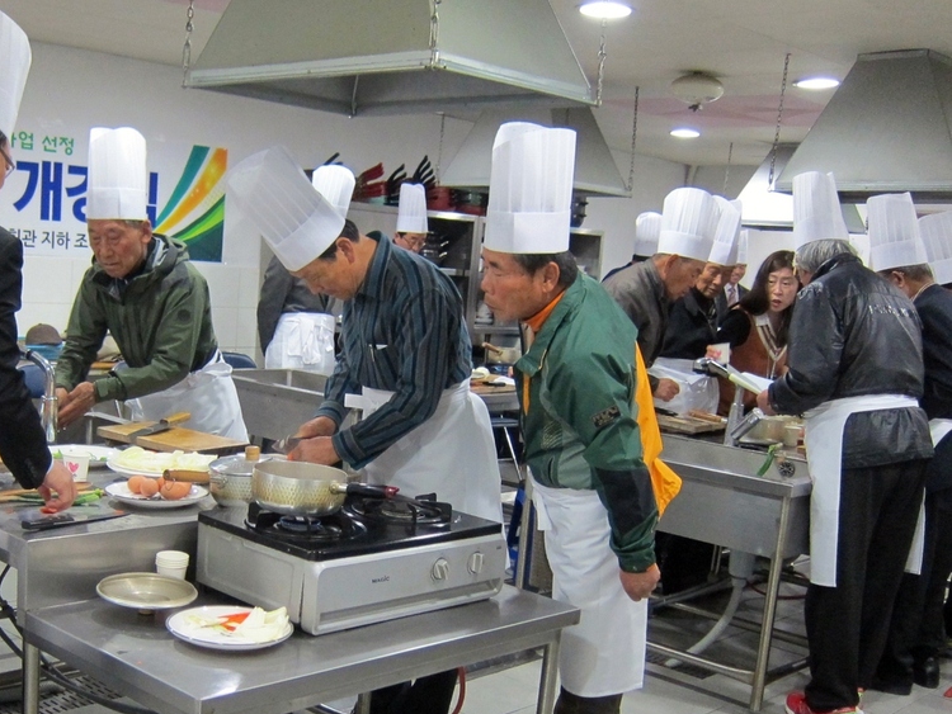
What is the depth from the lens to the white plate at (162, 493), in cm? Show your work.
Edges: (107, 485), (204, 497)
Physical size across the view: about 20.3 cm
Apparent size = sqrt((204 - 107)^2 + (497 - 485)^2) = 98 px
Focal length: about 1120 px
Depth = focal length * physical size / apparent size = 1120 * 20.3 / 98 = 232.0 cm
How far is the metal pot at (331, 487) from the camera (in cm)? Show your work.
Edges: (252, 476), (394, 496)
Physical size across the view: about 26.7 cm
Apparent size = sqrt((394 - 252)^2 + (496 - 476)^2) = 143 px
Depth = focal length * physical size / apparent size = 1120 * 26.7 / 143 = 209.1 cm
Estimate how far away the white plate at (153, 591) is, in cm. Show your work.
Edges: (95, 591), (197, 591)
Physical size across the view: about 18.9 cm
Apparent size = 197 - 95 = 102 px
Depth = focal length * physical size / apparent size = 1120 * 18.9 / 102 = 207.5 cm
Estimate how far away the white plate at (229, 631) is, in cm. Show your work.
Edges: (166, 628), (293, 628)
Physical size across the view: about 21.2 cm
Apparent size = 293 - 166 = 127 px
Depth = focal length * physical size / apparent size = 1120 * 21.2 / 127 = 187.0 cm
